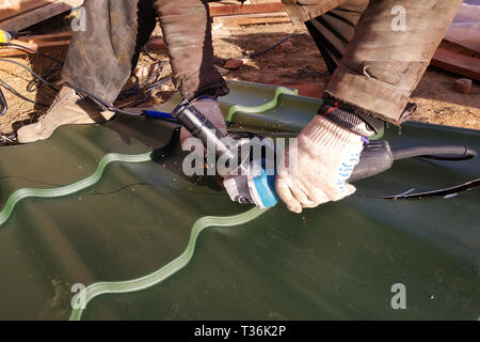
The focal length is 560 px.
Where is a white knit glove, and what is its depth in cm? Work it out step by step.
Position in the image: (318, 166)
Edges: (288, 207), (345, 128)
Size in pixels = √((345 - 288)² + (207 - 128)²) = 97 px
True size ≈ 14.0 cm
Distance = focal length × true size / size in pixels = 560 × 14.0 / 97 = 80.8 cm
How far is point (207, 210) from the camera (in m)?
0.916
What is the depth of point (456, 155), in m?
0.977
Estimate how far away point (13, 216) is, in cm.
94.5
